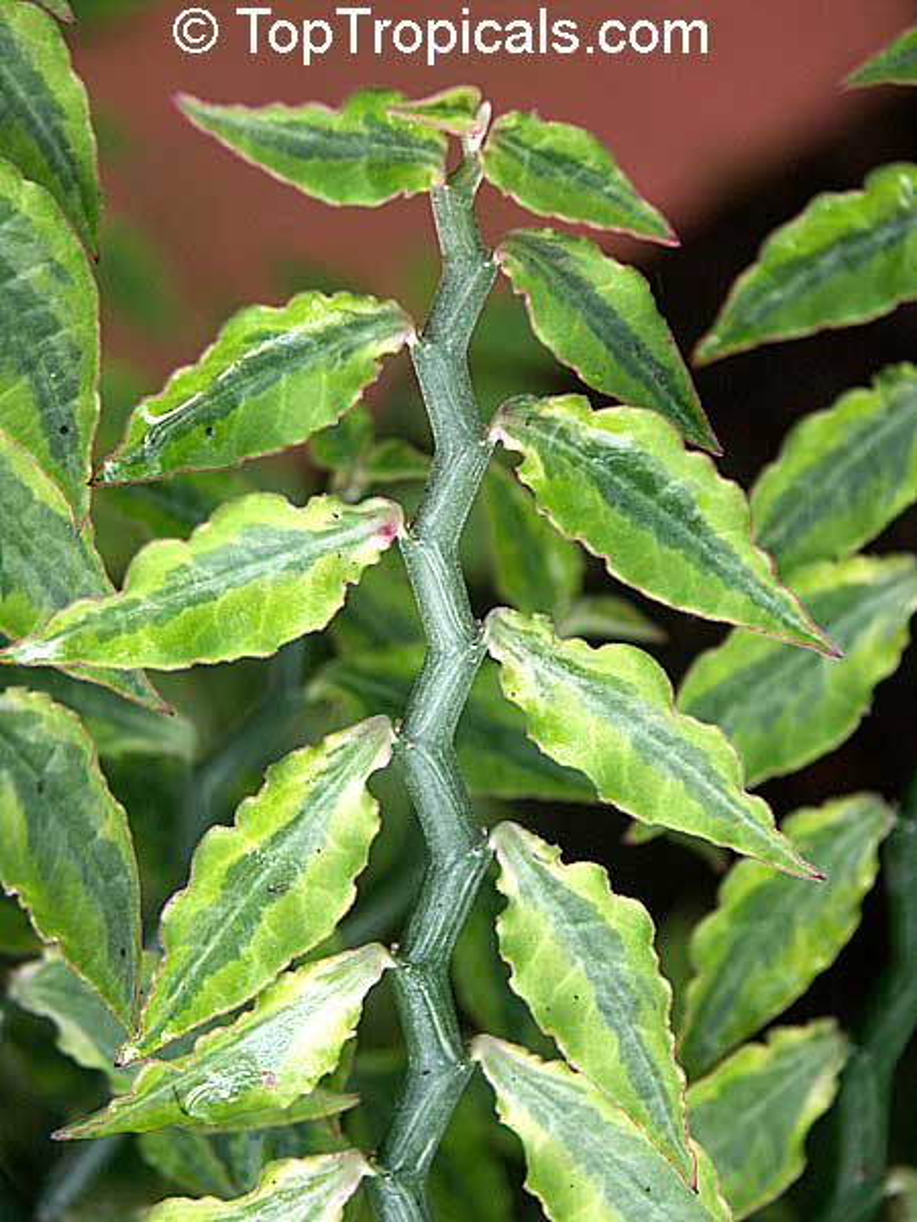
Query: If I'm looking through this camera, how far away is point column 60, row 243?
Result: 35.0 cm
Query: Compute the depth of the green leaf at column 594, row 982 in camera coordinates.
Result: 35.3 cm
Query: What depth does the camera see the stem segment at column 443, row 705 at?
Result: 36.1 cm
Query: Is point column 612, row 990 less than 80 cm out from the lens?
Result: yes
Query: Report the point-to-point distance between the stem segment at column 443, row 705 and point column 447, row 408.
Result: 4.1 cm
Query: I need the actual distance from the green leaf at column 594, row 982 to point column 60, row 243, not the on-screen one.
Result: 12.3 cm
